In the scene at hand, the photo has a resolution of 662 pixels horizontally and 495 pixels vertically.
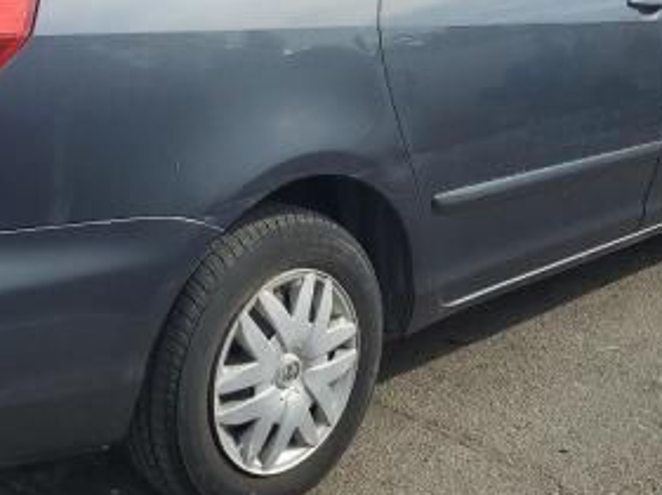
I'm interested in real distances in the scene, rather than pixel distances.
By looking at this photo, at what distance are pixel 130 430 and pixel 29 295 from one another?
1.61 feet

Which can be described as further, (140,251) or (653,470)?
(653,470)

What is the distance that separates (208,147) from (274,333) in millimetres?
514

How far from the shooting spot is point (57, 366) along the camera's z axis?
2.48 metres

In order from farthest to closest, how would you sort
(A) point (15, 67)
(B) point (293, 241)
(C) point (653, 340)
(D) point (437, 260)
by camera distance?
(C) point (653, 340), (D) point (437, 260), (B) point (293, 241), (A) point (15, 67)

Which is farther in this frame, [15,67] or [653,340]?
[653,340]

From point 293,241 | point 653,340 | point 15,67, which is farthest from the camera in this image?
point 653,340

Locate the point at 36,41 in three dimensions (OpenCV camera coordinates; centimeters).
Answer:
(-55, -38, 231)

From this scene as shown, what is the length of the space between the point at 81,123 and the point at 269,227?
1.81ft

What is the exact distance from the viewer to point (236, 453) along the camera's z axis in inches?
113

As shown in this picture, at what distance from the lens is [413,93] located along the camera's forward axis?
306 cm

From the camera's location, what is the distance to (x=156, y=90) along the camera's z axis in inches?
97.5

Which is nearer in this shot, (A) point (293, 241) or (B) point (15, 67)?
(B) point (15, 67)

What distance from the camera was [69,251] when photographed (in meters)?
2.41

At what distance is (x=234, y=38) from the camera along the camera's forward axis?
8.57 feet

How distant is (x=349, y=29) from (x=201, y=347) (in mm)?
791

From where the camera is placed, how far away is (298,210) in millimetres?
2888

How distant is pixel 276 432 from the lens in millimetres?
2940

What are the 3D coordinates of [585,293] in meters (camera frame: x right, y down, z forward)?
(0.88, 0.15, 4.58)

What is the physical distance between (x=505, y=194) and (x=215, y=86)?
44.6 inches

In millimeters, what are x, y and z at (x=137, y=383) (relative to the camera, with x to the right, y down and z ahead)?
(-398, 279, 2634)

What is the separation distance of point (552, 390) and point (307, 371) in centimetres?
108

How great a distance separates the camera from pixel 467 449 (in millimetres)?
3418
